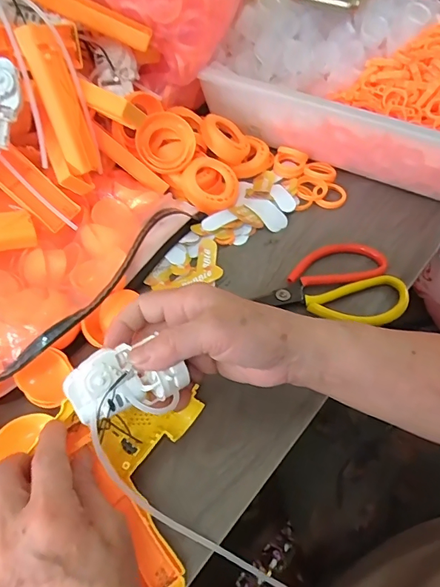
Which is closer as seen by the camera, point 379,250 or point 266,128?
point 379,250

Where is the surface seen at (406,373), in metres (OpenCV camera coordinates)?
(0.116, 0.050, 0.268)

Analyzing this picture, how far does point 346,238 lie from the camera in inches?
16.37

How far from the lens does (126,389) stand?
10.28 inches

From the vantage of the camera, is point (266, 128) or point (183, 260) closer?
point (183, 260)

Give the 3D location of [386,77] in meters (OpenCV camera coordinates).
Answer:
(0.172, -0.222, 0.444)

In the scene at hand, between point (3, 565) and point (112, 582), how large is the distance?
0.050 meters

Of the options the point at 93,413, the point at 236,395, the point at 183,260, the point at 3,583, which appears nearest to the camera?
the point at 3,583

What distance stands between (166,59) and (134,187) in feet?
0.438

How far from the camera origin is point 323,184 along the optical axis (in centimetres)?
45.7

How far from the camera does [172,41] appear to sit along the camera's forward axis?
0.413 meters

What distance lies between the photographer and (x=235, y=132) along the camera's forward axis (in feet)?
1.560

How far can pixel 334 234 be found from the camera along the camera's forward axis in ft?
1.391

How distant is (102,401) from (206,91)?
1.207 ft

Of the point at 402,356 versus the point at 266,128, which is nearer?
the point at 402,356

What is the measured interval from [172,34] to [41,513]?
1.343 feet

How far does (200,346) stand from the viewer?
0.254 meters

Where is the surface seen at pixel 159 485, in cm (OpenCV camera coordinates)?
(-4.0, 12.6, 28.3)

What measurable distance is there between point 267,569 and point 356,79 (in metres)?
0.536

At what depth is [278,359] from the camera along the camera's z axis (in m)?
0.261

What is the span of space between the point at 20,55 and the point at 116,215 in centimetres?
13.9

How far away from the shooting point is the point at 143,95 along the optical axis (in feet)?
1.354

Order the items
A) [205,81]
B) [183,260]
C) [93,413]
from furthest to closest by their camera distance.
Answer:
[205,81]
[183,260]
[93,413]
